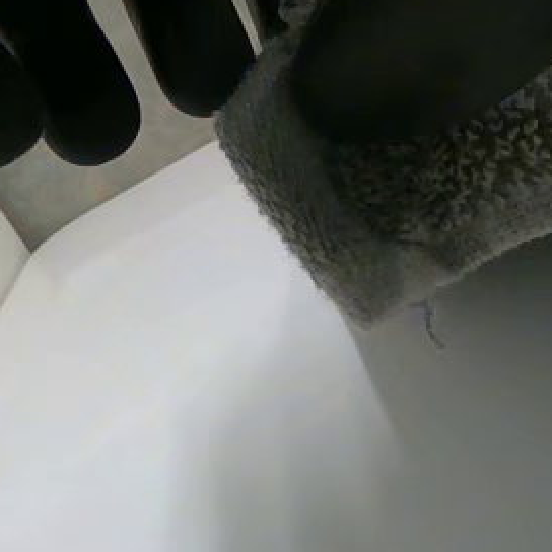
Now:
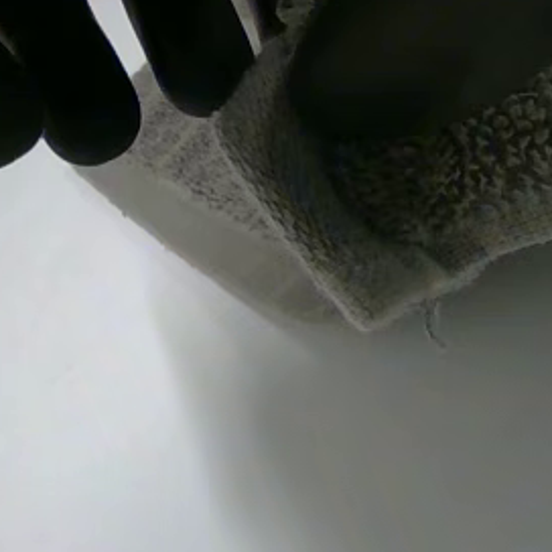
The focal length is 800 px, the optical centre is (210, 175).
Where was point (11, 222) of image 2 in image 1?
[142, 417]
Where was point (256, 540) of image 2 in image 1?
out of view
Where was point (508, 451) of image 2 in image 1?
out of view
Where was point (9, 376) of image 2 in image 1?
out of view
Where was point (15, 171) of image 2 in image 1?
[162, 343]
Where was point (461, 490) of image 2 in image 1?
out of view
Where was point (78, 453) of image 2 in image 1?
out of view
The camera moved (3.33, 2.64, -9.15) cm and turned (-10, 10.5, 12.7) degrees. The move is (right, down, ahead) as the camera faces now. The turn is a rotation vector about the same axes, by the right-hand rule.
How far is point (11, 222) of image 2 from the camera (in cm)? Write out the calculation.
In image 1: (142, 417)
Lens distortion: small
Corrected for the turn = (142, 417) rotated by (10, -10.5, -12.7) degrees = (37, 301)
Parallax in y = 301 - 222 = 79 px
Pixels from centre = 301 - 175 = 126 px
Depth = (focal length · move down - pixels from centre · move ahead) / parallax = (800 · 2.64 - 126 · (-9.15)) / 79 = (2112 - (-1152.9)) / 79 = 3264.9 / 79 = 41.3 cm
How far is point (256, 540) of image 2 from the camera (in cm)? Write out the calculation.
In image 1: out of view, so can't triangulate
Depth by eye ≈ 18.3 cm
